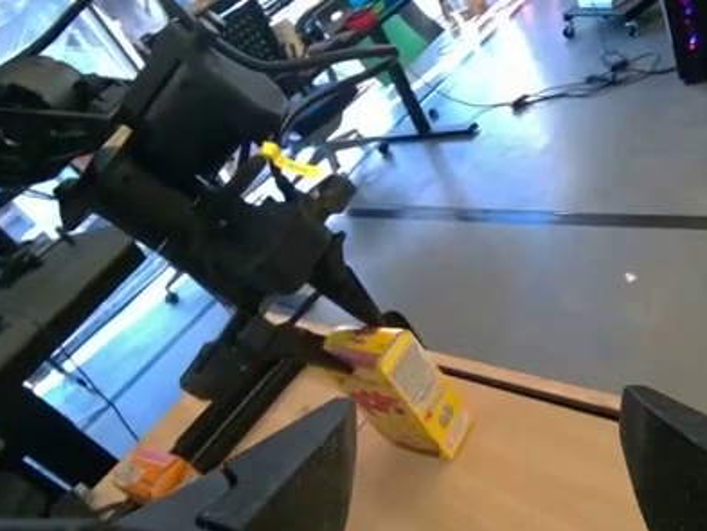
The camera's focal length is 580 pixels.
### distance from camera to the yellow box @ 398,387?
About 43.1 cm.

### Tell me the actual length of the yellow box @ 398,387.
Around 13.6 cm long.

